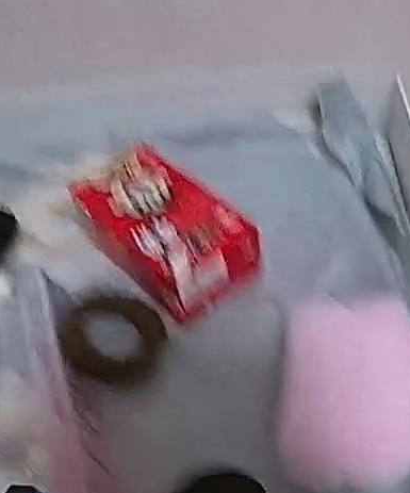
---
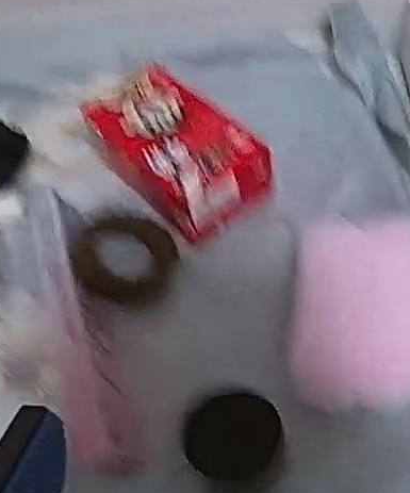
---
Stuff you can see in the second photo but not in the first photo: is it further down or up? down
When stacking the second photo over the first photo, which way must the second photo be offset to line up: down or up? down
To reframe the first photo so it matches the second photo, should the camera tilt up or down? down
